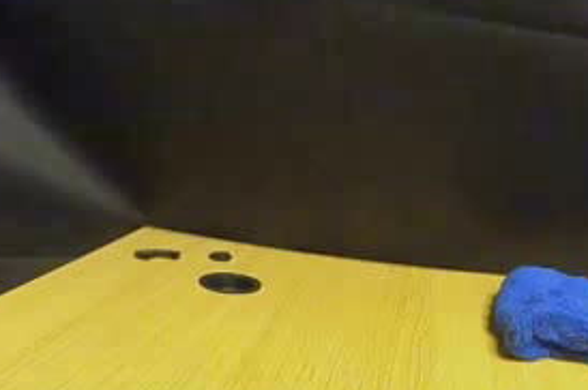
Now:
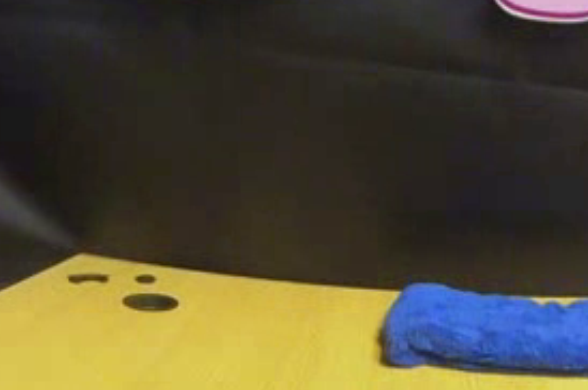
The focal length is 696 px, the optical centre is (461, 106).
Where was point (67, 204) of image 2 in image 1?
[136, 172]
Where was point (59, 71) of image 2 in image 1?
[138, 22]
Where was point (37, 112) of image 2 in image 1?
[111, 67]
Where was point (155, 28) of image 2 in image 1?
out of view
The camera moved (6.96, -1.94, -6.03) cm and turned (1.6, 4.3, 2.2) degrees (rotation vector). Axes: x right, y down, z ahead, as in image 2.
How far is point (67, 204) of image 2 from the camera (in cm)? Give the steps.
Match in image 1: (136, 172)
Lens distortion: too large to triangulate
Depth ~ 70.9 cm
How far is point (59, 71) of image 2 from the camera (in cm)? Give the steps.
Match in image 1: (138, 22)
Lens distortion: too large to triangulate
Depth ~ 65.6 cm
